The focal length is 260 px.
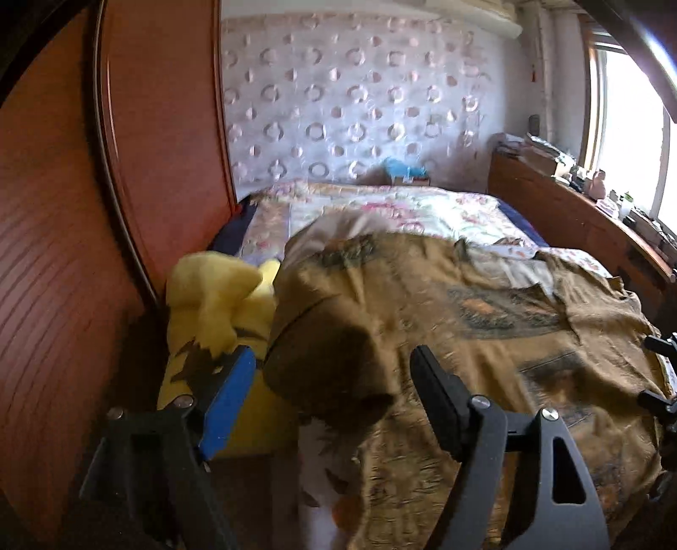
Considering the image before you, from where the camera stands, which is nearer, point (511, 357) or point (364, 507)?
point (364, 507)

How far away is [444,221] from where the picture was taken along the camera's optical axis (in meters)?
1.045

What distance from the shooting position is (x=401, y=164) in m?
1.833

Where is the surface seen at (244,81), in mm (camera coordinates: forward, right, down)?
(1387, -625, -1457)

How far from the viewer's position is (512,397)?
6.82 inches

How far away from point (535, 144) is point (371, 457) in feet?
7.107

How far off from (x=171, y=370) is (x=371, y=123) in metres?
1.967

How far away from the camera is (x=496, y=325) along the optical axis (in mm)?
239

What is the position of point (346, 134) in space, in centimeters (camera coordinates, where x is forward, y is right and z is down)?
(171.4, 11.0, -111.3)

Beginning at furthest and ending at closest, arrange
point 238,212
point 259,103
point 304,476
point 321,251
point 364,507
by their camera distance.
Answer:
point 259,103
point 238,212
point 321,251
point 304,476
point 364,507

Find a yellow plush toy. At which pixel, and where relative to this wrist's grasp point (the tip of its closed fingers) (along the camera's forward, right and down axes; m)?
(216,296), offset (0.227, -0.169, -0.018)

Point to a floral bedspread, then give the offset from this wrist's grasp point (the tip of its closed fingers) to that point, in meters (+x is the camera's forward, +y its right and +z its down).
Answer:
[402,207], offset (1.016, 0.326, -0.389)

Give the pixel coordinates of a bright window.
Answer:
(635, 126)

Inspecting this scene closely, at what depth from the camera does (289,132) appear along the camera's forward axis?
1670 millimetres

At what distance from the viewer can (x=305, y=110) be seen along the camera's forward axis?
62.09 inches

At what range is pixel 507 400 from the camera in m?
0.172

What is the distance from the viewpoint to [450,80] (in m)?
1.399

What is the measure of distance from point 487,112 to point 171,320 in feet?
8.028

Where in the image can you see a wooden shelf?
[583, 207]

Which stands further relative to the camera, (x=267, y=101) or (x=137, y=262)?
(x=267, y=101)

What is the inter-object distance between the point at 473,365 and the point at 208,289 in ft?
1.155
